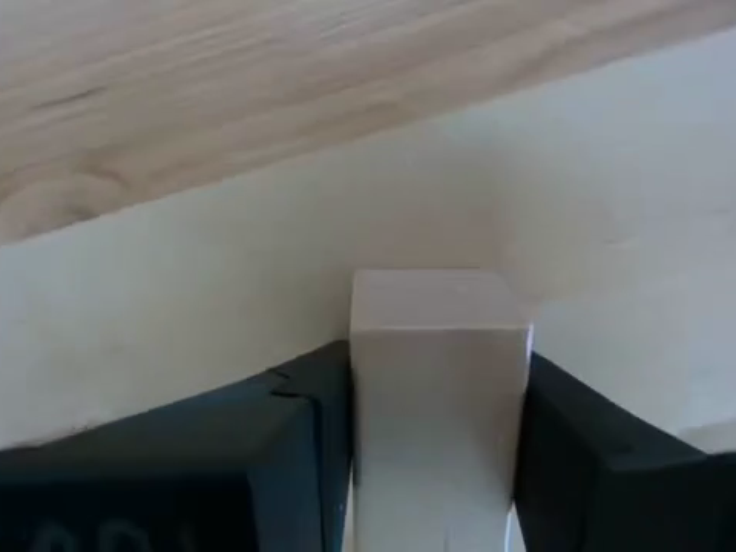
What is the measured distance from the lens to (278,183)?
97 mm

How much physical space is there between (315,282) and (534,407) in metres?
0.050

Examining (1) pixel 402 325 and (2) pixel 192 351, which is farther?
(2) pixel 192 351

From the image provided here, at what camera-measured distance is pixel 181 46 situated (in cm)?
8.9

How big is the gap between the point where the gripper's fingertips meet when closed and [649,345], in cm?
5.2

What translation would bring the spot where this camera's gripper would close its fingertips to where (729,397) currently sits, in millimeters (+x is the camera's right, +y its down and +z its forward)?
(75, 9, 7)

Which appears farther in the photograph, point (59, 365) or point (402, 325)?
point (59, 365)

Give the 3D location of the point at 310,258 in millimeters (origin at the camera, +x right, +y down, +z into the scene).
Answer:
(-12, -4, 103)

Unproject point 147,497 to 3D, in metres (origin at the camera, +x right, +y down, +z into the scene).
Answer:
(-0.016, 0.016, 0.035)

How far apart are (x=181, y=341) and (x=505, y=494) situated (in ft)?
0.238

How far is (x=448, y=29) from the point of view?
8.9 cm

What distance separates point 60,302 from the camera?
105mm

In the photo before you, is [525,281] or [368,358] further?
[525,281]

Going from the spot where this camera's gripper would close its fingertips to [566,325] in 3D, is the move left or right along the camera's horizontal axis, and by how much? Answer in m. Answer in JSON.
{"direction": "right", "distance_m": 0.032}

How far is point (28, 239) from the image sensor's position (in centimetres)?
10.0

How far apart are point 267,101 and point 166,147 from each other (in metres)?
0.021

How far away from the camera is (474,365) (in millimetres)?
79

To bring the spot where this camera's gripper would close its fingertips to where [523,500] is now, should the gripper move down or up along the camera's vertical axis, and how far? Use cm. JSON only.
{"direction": "down", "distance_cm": 1.8}

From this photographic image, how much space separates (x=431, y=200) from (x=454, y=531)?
63 millimetres

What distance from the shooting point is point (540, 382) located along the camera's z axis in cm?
8.2

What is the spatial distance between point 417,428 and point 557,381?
2.5cm

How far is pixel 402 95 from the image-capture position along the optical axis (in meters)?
0.092

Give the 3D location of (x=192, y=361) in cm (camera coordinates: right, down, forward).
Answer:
(-3.9, 1.9, 11.0)

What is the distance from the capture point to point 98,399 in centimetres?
11.3
